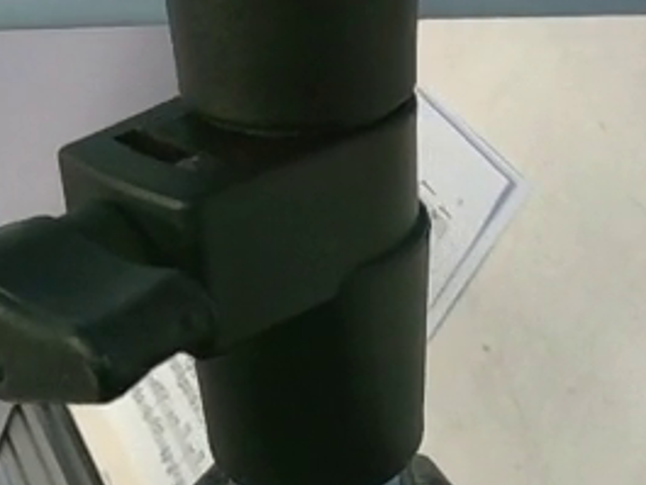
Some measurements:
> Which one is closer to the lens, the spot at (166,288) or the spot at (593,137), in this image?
The spot at (166,288).
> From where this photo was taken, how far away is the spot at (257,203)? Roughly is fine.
80 mm.
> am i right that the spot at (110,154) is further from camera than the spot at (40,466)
No.
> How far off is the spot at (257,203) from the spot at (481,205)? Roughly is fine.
341 mm.
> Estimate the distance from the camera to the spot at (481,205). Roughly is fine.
413 mm.
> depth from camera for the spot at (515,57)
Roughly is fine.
412 mm.
